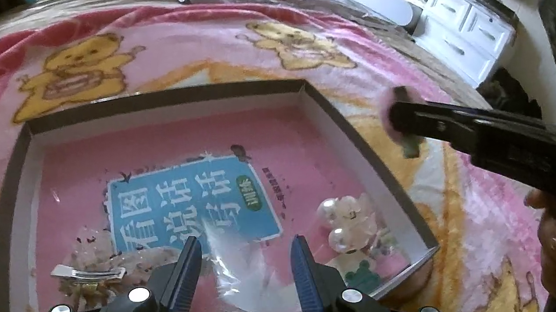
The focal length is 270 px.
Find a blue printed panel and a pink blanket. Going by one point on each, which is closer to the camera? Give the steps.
Blue printed panel: at (193, 203), depth ≈ 20.1 cm
Pink blanket: at (202, 37), depth ≈ 40.7 cm
Compare the depths: 20.1 < 40.7
Closer: blue printed panel
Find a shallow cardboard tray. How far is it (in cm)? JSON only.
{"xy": [22, 172], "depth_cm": 17.1}
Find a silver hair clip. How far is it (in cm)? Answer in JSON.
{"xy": [88, 276], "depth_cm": 11.9}
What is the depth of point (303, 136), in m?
0.274
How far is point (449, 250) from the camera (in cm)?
20.8
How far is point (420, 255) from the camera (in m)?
0.179
